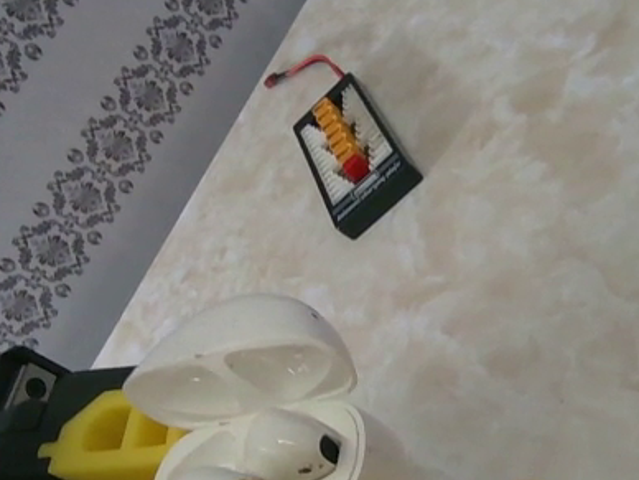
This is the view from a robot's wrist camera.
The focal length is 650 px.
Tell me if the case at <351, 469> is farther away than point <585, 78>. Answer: no
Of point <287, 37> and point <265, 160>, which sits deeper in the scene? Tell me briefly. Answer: I think point <287, 37>.
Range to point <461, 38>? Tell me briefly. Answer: It's roughly 48.4 centimetres from the lens.
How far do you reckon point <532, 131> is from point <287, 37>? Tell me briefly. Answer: It comes to 36.9 centimetres.
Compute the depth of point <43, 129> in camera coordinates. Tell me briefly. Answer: 62.9 centimetres, roughly.
